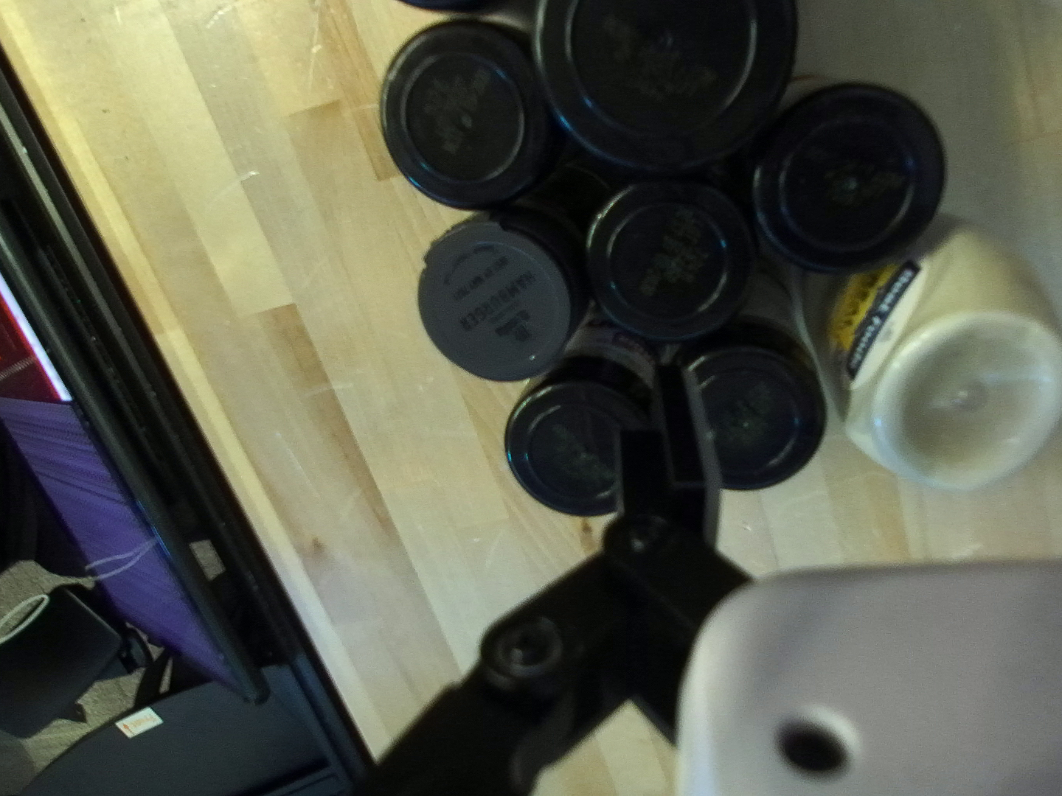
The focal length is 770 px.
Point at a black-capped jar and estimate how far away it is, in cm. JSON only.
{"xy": [851, 169], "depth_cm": 18.0}
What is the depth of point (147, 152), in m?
0.31
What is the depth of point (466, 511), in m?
0.36
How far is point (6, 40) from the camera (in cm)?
30.4
